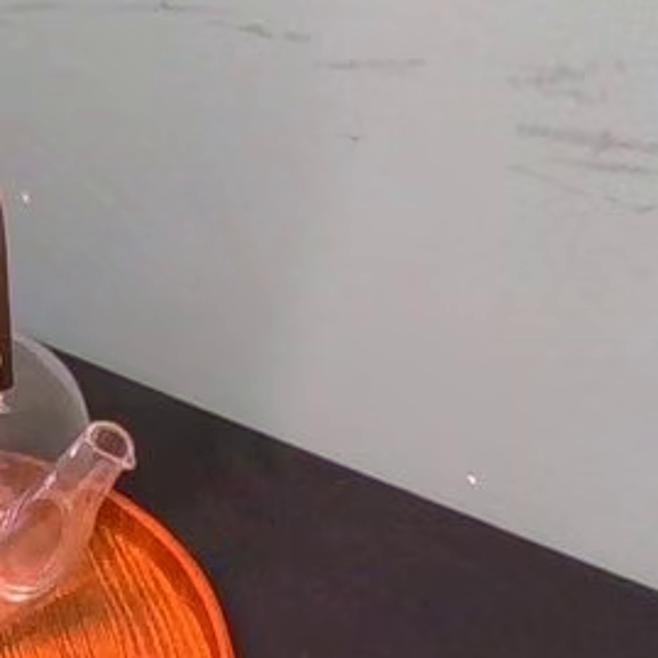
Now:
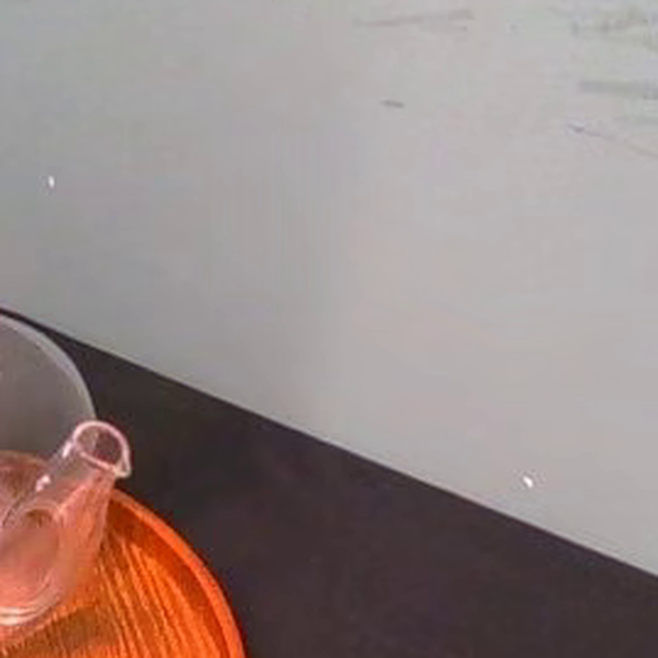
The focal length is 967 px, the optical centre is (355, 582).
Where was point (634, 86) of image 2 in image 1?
[565, 132]
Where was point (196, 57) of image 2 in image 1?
[169, 88]
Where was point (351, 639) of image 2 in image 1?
[317, 617]
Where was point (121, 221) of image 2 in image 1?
[93, 236]
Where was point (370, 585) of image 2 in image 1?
[333, 571]
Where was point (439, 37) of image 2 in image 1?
[393, 82]
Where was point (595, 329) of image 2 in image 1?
[532, 343]
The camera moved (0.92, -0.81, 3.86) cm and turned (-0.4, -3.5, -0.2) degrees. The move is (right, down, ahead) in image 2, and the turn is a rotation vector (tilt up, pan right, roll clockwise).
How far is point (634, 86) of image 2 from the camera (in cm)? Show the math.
Match in image 1: (565, 132)
Lens distortion: small
Without the rotation = (565, 132) rotated by (0.4, 3.5, 0.2) degrees = (630, 118)
Shift in y = 118 − 86 = 32 px
Pixels from centre = 118 − 582 = -464 px
Depth = (focal length × move down − pixels from centre × move ahead) ÷ shift = (967 × (-0.81) − (-464) × 3.86) ÷ 32 = (-783.27 − (-1791.04)) ÷ 32 = 1007.77 ÷ 32 = 31.5 cm
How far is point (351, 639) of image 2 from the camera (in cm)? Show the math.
Match in image 1: (317, 617)
Lens distortion: small
Without the rotation = (317, 617) rotated by (0.4, 3.5, 0.2) degrees = (376, 610)
Shift in y = 610 − 639 = -29 px
Pixels from centre = 610 − 582 = 28 px
Depth = (focal length × move down − pixels from centre × move ahead) ÷ shift = (967 × (-0.81) − 28 × 3.86) ÷ (-29) = (-783.27 − 108.08) ÷ (-29) = -891.35 ÷ (-29) = 30.7 cm
